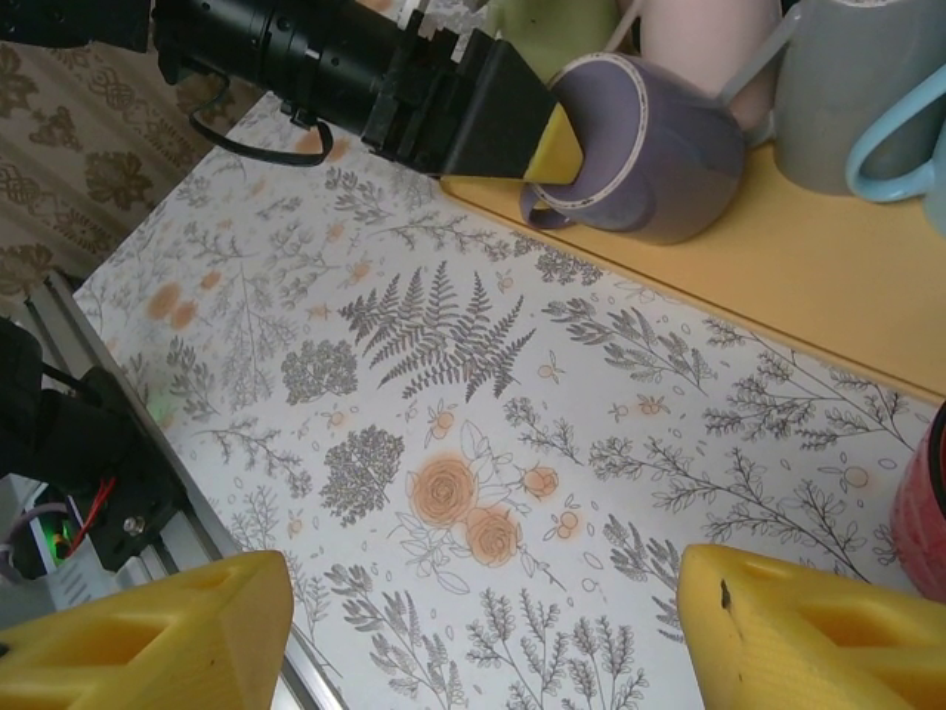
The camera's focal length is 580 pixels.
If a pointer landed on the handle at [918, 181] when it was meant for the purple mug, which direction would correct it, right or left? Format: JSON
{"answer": "left"}
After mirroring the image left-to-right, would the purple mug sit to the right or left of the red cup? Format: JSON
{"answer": "right"}
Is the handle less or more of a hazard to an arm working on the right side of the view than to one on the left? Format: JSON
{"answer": "more"}
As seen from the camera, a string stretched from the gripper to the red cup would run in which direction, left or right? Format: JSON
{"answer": "right"}
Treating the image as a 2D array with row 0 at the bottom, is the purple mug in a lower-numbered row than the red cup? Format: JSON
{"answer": "no"}
